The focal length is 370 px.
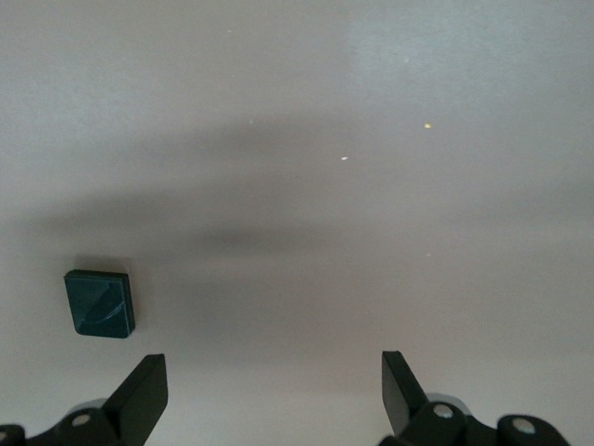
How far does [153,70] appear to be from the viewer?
1.166 ft

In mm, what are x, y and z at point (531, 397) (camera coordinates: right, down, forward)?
(282, 209, 434)

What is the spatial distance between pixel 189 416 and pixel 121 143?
0.371 m

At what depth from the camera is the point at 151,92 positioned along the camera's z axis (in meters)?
0.363

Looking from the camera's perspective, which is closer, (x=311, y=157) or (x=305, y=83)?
(x=305, y=83)

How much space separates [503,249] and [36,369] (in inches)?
24.18

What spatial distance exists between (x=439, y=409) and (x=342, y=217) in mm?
288

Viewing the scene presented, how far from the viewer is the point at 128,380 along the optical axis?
127 millimetres

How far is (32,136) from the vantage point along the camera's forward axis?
0.391 metres

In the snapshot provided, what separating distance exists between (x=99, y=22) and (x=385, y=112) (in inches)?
11.18

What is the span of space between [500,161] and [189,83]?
309 millimetres

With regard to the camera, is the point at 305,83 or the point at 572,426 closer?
the point at 305,83

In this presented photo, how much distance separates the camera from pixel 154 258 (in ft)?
1.395

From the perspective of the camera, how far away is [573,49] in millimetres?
313

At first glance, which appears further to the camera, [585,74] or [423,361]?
[423,361]

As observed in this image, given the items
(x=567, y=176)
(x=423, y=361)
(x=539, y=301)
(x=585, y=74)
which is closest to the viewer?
(x=585, y=74)

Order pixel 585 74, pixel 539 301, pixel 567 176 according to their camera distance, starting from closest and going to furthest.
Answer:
pixel 585 74
pixel 567 176
pixel 539 301

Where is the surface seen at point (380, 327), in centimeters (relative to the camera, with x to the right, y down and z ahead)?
(9.7, 12.2, 42.4)

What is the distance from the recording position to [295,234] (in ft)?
1.302

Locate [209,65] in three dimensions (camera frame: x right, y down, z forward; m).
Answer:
(-0.083, -0.150, 0.348)

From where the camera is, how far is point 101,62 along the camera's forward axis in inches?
14.09

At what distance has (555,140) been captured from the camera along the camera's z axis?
0.338 metres

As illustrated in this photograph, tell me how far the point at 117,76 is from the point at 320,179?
8.86 inches
